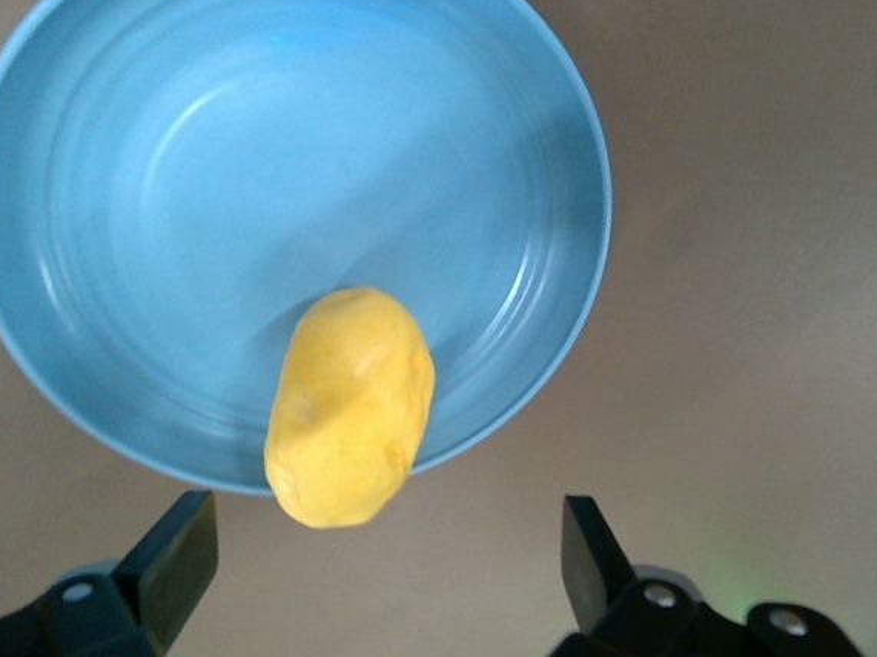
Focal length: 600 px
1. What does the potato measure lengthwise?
81 millimetres
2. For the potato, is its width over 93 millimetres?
No
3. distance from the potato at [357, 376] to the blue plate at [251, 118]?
87 millimetres
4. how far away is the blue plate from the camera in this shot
186 millimetres
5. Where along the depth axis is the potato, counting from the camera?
183 millimetres
